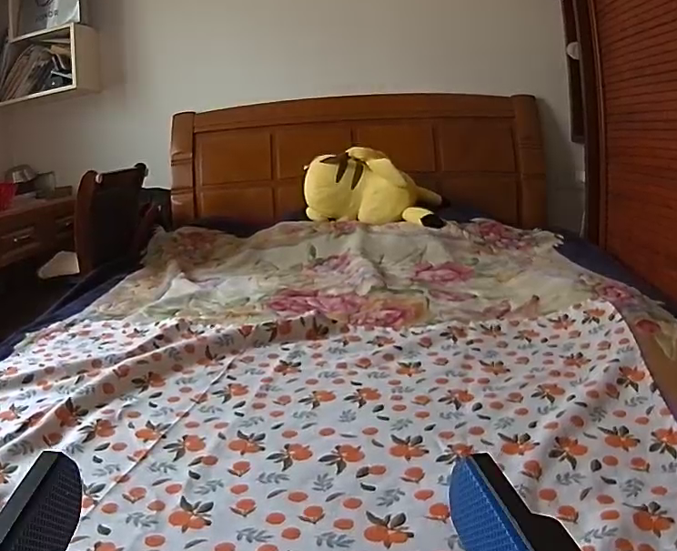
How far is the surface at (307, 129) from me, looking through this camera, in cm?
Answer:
207.4 cm
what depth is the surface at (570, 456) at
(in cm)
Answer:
58.5 cm
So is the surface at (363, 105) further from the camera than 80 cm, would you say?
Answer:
yes
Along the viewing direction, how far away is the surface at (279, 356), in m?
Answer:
0.932 m
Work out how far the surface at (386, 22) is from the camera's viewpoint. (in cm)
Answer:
204.1 cm
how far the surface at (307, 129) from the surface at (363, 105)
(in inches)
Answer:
9.2 in
